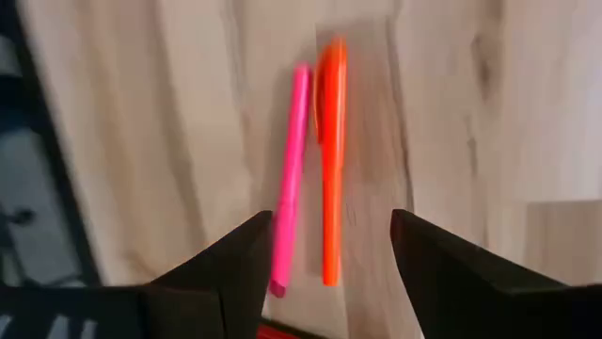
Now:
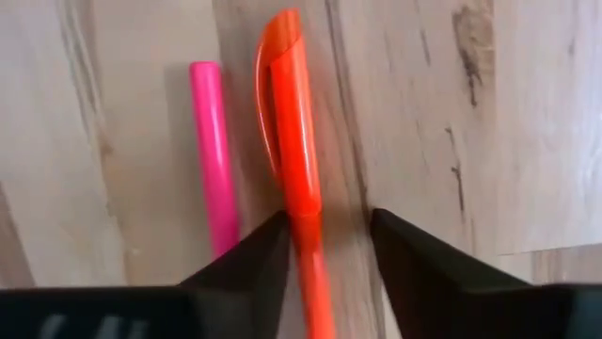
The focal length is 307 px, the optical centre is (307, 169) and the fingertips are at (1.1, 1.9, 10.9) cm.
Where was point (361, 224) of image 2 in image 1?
[401, 170]
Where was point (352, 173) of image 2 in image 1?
[398, 141]
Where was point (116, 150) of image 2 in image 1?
[252, 123]
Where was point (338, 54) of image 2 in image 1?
[393, 68]
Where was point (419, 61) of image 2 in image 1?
[446, 72]
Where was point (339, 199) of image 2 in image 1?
[387, 155]
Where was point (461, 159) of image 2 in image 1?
[475, 137]
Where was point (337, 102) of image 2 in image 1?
[391, 96]
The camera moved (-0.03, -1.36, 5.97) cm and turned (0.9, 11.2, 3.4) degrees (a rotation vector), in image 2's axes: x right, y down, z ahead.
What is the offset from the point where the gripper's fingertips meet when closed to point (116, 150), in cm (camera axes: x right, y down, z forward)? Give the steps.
Same point in image 1: (252, 123)
Lens distortion: small
Without the rotation = (252, 123) rotated by (-0.9, -11.2, -3.4) degrees = (184, 131)
Disparity in x = 184 − 116 = 68 px
Pixels from centre = 184 − 307 = -123 px
Depth = (focal length × move right − pixels from centre × move ahead) / disparity = (307 × (-0.03) − (-123) × 5.97) / 68 = (-9.21 − (-734.31)) / 68 = 725.1 / 68 = 10.7 cm
Right of the camera = (x − centre x) × depth / focal length = (116 − 307) × 10.7 / 307 = -6.7 cm
Down from the camera = (y − centre y) × depth / focal length = (150 − 169) × 10.7 / 307 = -0.7 cm
From the fingertips = (right, down, depth) − fingertips = (-6.7, -0.7, 10.7) − (1.1, 1.9, 10.9) = (-7.8, -2.6, -0.2) cm
Would closing now pinch that exact spot? no
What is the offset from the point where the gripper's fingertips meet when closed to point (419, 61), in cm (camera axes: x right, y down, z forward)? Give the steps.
Same point in image 1: (446, 72)
Lens distortion: small
Without the rotation = (446, 72) rotated by (-0.9, -11.2, -3.4) degrees = (373, 77)
Disparity in x = 373 − 419 = -46 px
Pixels from centre = 373 − 307 = 66 px
Depth = (focal length × move right − pixels from centre × move ahead) / disparity = (307 × (-0.03) − 66 × 5.97) / (-46) = (-9.21 − 394.02) / (-46) = -403.23 / (-46) = 8.8 cm
Right of the camera = (x − centre x) × depth / focal length = (419 − 307) × 8.8 / 307 = 3.2 cm
Down from the camera = (y − centre y) × depth / focal length = (61 − 169) × 8.8 / 307 = -3.1 cm
From the fingertips = (right, down, depth) − fingertips = (3.2, -3.1, 8.8) − (1.1, 1.9, 10.9) = (2.1, -5.0, -2.1) cm
Would closing now pinch that exact spot? no
